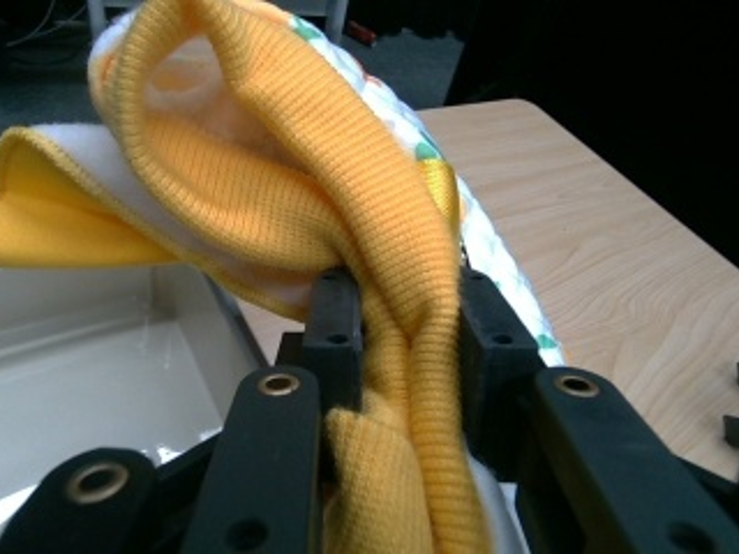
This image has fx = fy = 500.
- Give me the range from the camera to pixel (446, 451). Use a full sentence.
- From the viewpoint of this photo, pixel (446, 451) is 7.8 cm away.
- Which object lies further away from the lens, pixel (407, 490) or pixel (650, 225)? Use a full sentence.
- Comparing pixel (650, 225) and pixel (407, 490), the more distant object is pixel (650, 225).
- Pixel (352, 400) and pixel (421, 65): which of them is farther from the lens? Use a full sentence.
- Of pixel (352, 400) and pixel (421, 65), the more distant from the viewpoint is pixel (421, 65).
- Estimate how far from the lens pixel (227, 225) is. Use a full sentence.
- From the lens, pixel (227, 225) is about 9.7 cm away.
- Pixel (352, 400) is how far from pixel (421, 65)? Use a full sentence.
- Going straight from pixel (421, 65) to pixel (352, 400) covers 223.4 cm.
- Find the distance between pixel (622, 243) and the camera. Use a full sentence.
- As far as I can tell, pixel (622, 243) is 49.9 cm from the camera.
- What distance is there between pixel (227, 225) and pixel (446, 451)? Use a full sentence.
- A string stretched from pixel (227, 225) to pixel (446, 451) would measure 5.7 cm.
